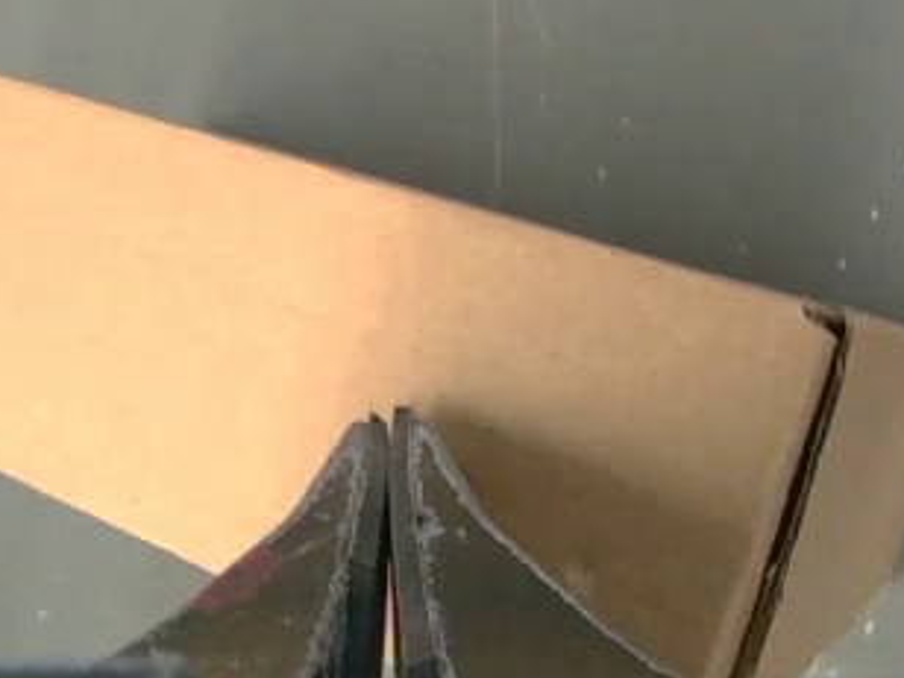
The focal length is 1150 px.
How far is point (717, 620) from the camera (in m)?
0.13
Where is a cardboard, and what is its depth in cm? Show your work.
Location: (139, 312)
Opposite edges: (165, 546), (274, 153)
Size in the image = √((274 - 165)² + (546 - 153)²) = 408 px
Physical size ≈ 5.9 cm
Depth = focal length × physical size / size in the image = 1150 × 5.9 / 408 = 16.6 cm
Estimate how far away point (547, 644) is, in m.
0.08
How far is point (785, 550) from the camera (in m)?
0.14
